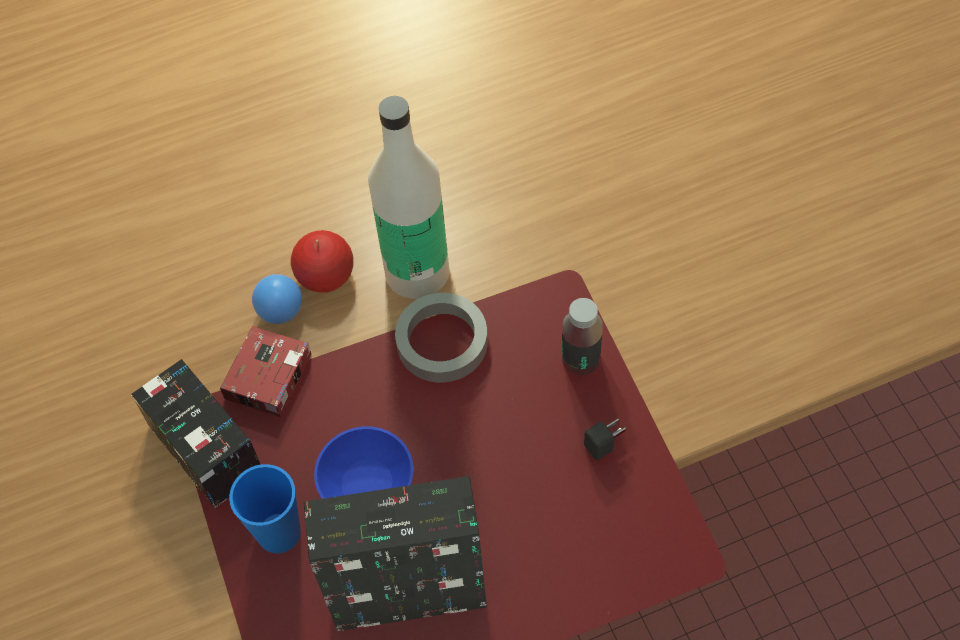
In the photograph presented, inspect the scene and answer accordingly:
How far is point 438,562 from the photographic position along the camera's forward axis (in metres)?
1.28

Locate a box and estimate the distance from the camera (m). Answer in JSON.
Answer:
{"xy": [266, 371], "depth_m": 1.524}

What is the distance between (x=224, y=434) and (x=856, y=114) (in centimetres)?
87.1

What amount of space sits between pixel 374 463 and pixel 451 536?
0.899 feet

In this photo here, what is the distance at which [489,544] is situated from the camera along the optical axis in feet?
4.72

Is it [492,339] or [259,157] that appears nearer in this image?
[492,339]

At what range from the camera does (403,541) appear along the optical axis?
1.23 meters

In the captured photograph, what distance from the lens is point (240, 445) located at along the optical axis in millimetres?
1422

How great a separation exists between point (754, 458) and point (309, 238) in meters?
0.96

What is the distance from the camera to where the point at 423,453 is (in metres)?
1.50

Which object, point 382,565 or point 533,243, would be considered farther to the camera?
point 533,243

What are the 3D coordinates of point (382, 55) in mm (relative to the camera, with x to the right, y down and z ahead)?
(-127, -344, 1788)

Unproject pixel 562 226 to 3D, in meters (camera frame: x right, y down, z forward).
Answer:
(0.099, -0.112, 1.641)

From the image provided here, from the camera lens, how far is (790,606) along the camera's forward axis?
2.09 m

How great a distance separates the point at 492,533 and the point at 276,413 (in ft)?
0.91

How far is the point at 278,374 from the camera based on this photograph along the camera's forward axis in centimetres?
152.2

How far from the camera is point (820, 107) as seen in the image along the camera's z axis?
1.72 metres

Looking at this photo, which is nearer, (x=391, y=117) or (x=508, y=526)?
(x=391, y=117)
